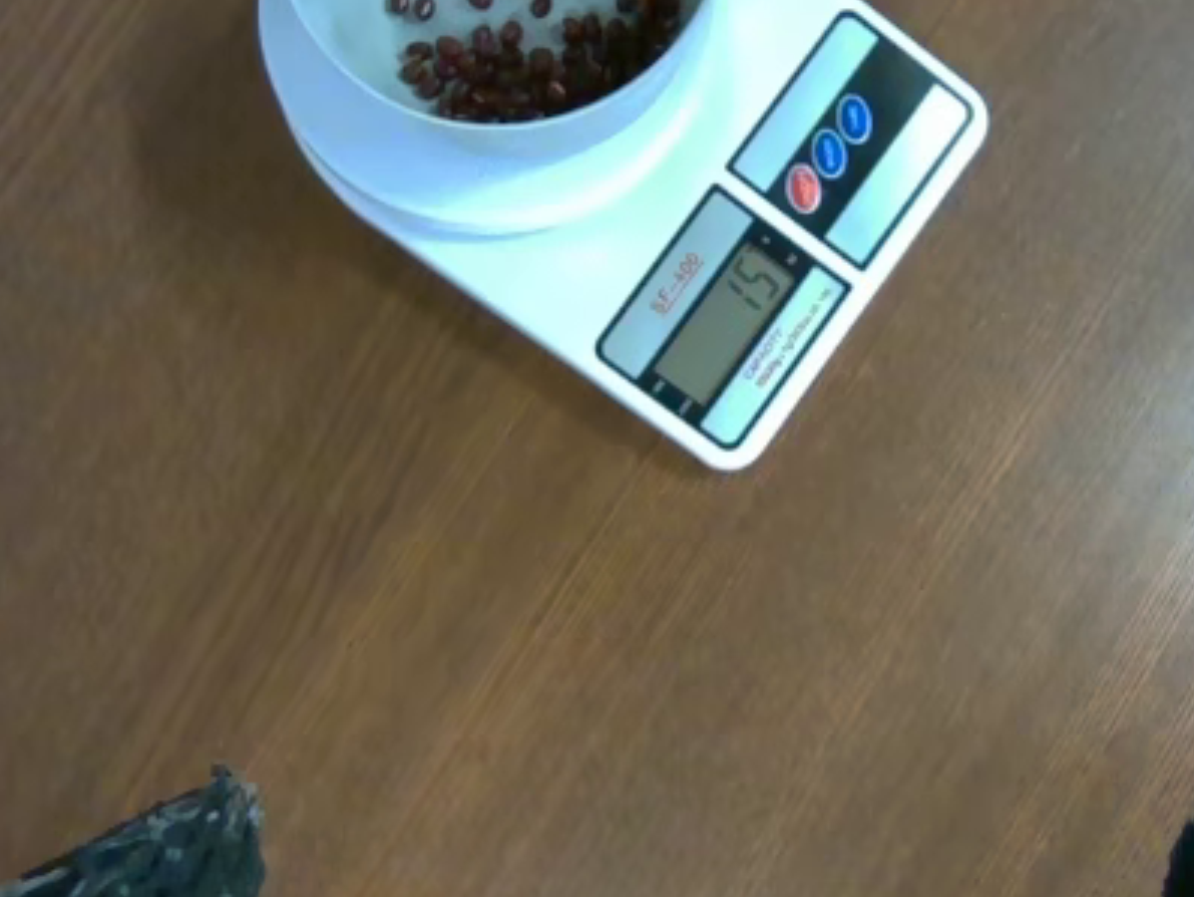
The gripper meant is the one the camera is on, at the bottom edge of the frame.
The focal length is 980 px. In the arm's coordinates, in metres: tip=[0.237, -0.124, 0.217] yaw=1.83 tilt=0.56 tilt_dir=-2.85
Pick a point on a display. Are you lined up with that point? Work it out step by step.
Display: pixel (750, 290)
Where the gripper would land: (739, 679)
Gap right in the image ≈ 0.003 m
Gap up in the image ≈ 0.125 m
Image right, in the arm's axes = (cos(yaw), sin(yaw)) = (cos(1.83), sin(1.83)) = (-0.256, 0.967)
Image up, in the arm's axes = (-sin(yaw), cos(yaw)) = (-0.967, -0.256)
Move = gap right * image right + gap up * image up = 0.003 * (-0.256, 0.967) + 0.125 * (-0.967, -0.256) = (-0.122, -0.029) m
Target = tip + move = (0.237, -0.124) + (-0.122, -0.029) = (0.115, -0.153) m
Length of the move = sqrt((-0.122)^2 + (-0.029)^2) = 0.125 m
Lined up (within 0.02 m)? 0.125 >= 0.02, so no
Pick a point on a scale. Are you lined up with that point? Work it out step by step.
Scale: pixel (705, 254)
Where the gripper would land: (739, 679)
Gap right in the image ≈ -0.011 m
Gap up in the image ≈ 0.136 m
Image right, in the arm's axes = (cos(yaw), sin(yaw)) = (cos(1.83), sin(1.83)) = (-0.256, 0.967)
Image up, in the arm's axes = (-sin(yaw), cos(yaw)) = (-0.967, -0.256)
Move = gap right * image right + gap up * image up = -0.011 * (-0.256, 0.967) + 0.136 * (-0.967, -0.256) = (-0.129, -0.045) m
Target = tip + move = (0.237, -0.124) + (-0.129, -0.045) = (0.108, -0.169) m
Length of the move = sqrt((-0.129)^2 + (-0.045)^2) = 0.137 m
Lined up (within 0.02 m)? 0.137 >= 0.02, so no
